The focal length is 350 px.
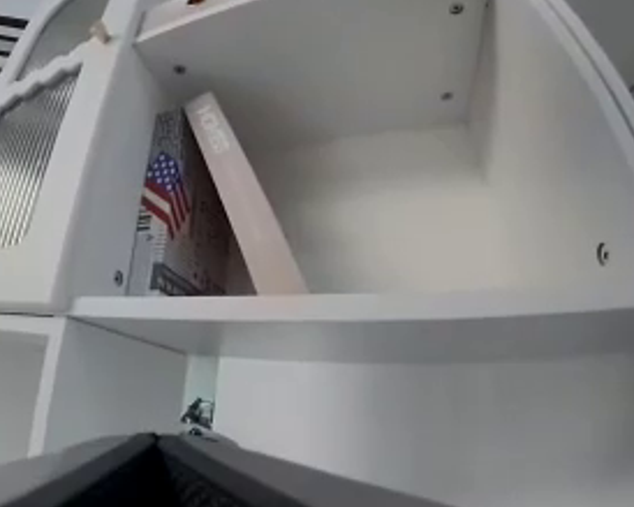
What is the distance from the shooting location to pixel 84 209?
0.238 m

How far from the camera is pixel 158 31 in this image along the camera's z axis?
33.0 centimetres

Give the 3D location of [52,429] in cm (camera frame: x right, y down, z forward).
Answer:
(-17.8, 13.2, 18.3)

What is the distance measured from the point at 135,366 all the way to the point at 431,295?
25.8 centimetres

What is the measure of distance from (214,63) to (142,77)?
0.087 metres

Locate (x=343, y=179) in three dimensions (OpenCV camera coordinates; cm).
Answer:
(3.9, -10.1, 50.4)

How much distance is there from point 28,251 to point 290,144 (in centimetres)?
40.1

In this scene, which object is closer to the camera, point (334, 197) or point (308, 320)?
point (308, 320)

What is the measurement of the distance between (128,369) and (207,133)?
0.254 metres

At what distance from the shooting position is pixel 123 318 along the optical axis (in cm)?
21.1

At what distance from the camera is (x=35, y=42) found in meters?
0.406

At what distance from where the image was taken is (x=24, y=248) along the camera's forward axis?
222 millimetres

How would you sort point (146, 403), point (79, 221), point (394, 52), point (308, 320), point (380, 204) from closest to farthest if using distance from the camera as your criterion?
1. point (308, 320)
2. point (79, 221)
3. point (146, 403)
4. point (394, 52)
5. point (380, 204)

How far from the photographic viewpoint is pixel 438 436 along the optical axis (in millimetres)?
459

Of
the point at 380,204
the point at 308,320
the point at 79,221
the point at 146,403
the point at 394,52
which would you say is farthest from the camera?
the point at 380,204

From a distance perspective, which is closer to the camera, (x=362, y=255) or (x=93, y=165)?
(x=93, y=165)

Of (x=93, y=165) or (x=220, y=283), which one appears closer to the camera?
(x=93, y=165)

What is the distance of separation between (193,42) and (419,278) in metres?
0.375

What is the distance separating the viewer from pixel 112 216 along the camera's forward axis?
0.274m

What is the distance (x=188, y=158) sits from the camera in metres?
0.370

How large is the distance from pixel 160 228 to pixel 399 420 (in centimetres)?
39.0

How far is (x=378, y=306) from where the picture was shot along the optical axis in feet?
0.640

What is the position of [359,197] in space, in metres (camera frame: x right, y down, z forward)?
(0.058, -0.073, 0.491)
